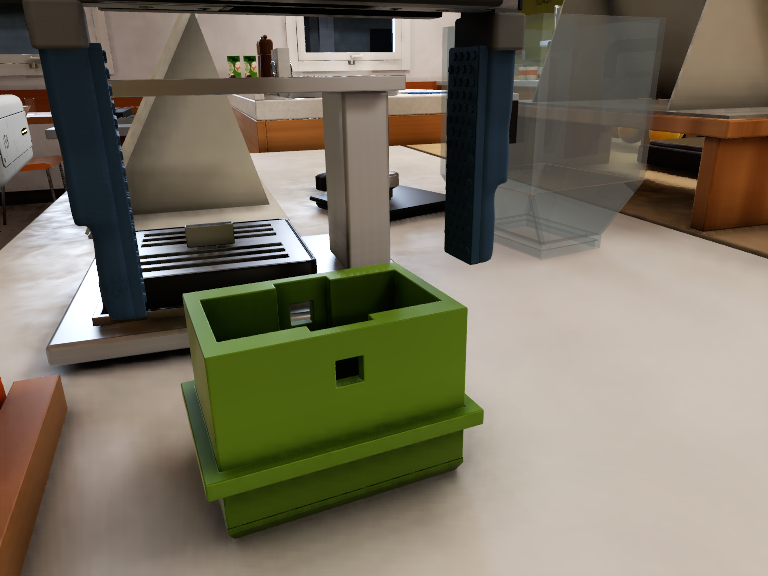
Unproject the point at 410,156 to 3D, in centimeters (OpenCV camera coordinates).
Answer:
(4.9, -24.4, 107.7)

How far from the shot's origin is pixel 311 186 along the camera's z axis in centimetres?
79.5

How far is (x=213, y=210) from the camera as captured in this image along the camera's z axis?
2.116ft

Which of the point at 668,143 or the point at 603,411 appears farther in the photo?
the point at 668,143

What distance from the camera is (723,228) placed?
0.54 metres

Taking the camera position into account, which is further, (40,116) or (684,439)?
(40,116)

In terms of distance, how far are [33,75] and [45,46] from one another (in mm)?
5399

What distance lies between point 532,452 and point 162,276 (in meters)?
0.21

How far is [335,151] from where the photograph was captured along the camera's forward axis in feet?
1.24

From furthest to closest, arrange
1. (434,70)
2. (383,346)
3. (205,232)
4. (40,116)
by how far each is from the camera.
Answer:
(434,70), (40,116), (205,232), (383,346)

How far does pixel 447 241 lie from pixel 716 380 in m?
0.16

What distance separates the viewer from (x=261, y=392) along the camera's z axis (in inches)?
6.79

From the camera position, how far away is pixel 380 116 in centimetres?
35.6

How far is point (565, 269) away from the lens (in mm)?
439

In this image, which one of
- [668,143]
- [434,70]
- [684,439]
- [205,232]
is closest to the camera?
[684,439]

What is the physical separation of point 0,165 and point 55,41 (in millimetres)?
558

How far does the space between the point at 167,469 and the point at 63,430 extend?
6.1 centimetres

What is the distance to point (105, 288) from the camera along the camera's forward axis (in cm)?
16.4

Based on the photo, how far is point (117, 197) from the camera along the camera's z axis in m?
0.16

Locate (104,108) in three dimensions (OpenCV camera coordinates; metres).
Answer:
(-0.072, -0.046, 0.150)

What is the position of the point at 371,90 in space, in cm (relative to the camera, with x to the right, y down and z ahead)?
(-0.7, -10.9, 32.0)

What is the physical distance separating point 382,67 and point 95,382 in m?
5.44
